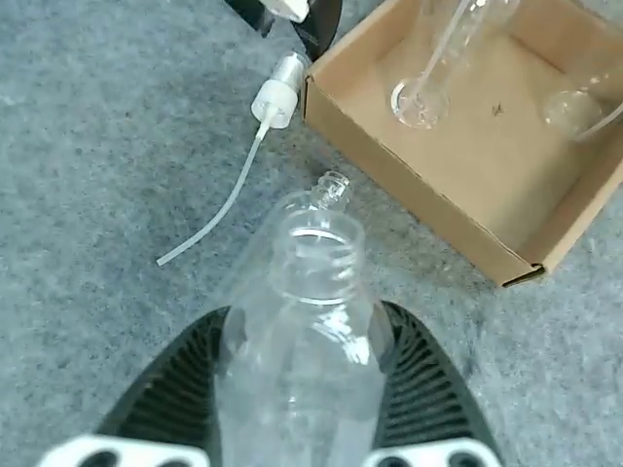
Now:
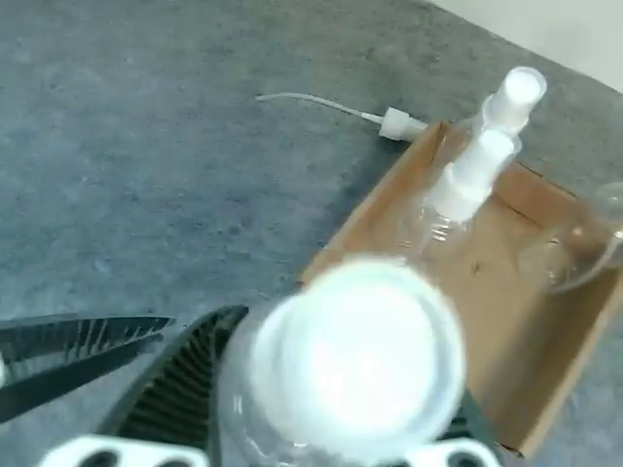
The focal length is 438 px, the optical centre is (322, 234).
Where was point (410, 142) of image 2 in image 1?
out of view
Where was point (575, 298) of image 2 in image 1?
[600, 146]
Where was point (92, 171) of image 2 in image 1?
out of view
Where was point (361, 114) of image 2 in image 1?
out of view
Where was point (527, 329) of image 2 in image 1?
[547, 173]
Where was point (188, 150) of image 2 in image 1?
out of view
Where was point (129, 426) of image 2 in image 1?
on the gripper
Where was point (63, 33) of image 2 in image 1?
out of view
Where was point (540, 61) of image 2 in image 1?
out of view
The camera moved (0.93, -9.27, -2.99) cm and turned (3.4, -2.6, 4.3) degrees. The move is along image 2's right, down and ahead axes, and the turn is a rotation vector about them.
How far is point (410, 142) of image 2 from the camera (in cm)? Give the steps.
Same point in image 1: out of view, so can't triangulate
Depth: about 34.5 cm
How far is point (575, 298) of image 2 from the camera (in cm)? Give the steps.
Same point in image 1: (600, 146)
Lens distortion: small
With the camera's turn undone = (600, 146) rotated by (-3.4, 2.6, -4.3) degrees = (619, 149)
Parallax in y = 149 - 298 = -149 px
Pixels from centre = 149 - 234 = -85 px
Depth = (focal length * move down - pixels from centre * move ahead) / parallax = (438 * (-9.27) - (-85) * (-2.99)) / (-149) = (-4060.26 - 254.15) / (-149) = -4314.41 / (-149) = 29.0 cm
